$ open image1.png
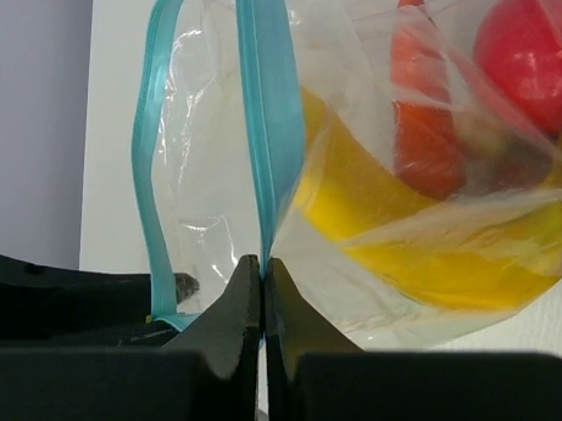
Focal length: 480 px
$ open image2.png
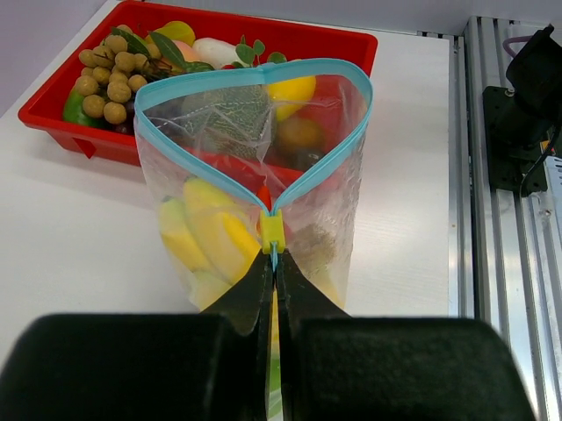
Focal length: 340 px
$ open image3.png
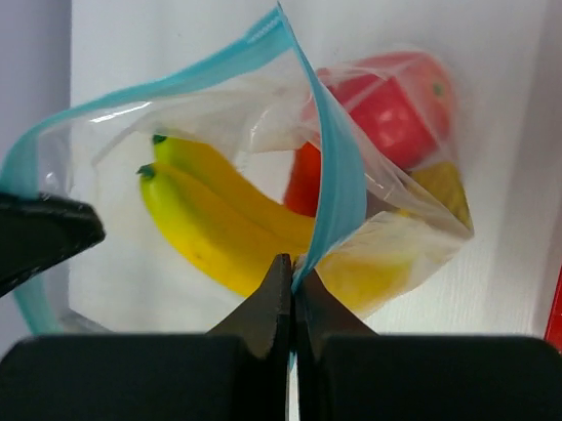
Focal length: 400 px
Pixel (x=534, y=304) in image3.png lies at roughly twenty-nine centimetres from the camera.
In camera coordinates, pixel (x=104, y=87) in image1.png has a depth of sixty-four centimetres.
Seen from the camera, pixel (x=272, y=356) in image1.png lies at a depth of seven centimetres.
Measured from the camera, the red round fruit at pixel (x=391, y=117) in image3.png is thirty-one centimetres away.
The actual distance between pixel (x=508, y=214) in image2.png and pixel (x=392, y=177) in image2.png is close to fifteen centimetres.
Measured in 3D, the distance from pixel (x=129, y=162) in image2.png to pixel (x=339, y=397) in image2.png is fifty-two centimetres.
